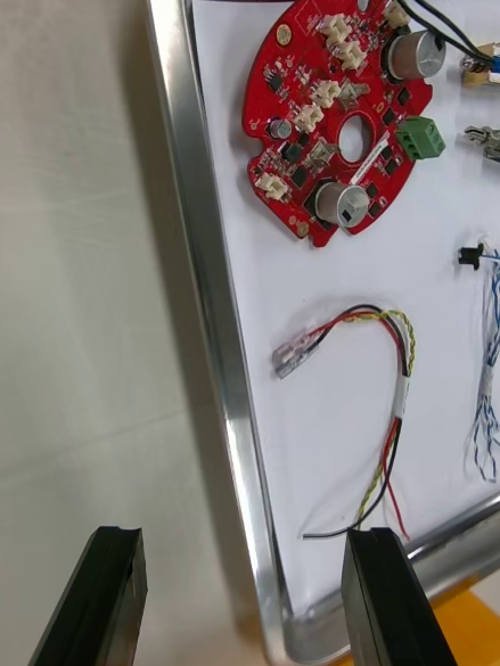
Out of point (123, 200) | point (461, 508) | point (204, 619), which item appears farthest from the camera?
point (461, 508)

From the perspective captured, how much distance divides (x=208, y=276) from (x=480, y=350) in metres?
0.192

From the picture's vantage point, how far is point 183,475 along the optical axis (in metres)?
0.209

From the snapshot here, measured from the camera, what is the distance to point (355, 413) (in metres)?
0.242

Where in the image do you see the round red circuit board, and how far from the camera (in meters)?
(336, 131), 0.175 meters

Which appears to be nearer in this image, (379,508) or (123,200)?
(123,200)

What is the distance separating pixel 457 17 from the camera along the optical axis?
0.640 ft

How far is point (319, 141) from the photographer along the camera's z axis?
17.2 centimetres

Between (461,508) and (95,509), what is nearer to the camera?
(95,509)

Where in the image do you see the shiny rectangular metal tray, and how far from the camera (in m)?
[204,302], 0.158 m

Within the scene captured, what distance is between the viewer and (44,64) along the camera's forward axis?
13.9 centimetres

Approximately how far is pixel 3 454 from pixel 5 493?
0.017 meters

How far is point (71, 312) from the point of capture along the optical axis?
165 millimetres

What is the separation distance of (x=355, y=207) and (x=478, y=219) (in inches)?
4.08

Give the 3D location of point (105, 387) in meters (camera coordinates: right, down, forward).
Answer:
(-0.058, 0.022, 0.180)

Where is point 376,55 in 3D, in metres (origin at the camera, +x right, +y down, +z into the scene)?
(0.049, -0.108, 0.171)

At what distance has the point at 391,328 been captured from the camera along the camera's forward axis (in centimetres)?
23.2

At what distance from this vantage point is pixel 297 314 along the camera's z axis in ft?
0.680

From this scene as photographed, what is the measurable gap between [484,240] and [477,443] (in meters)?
0.135
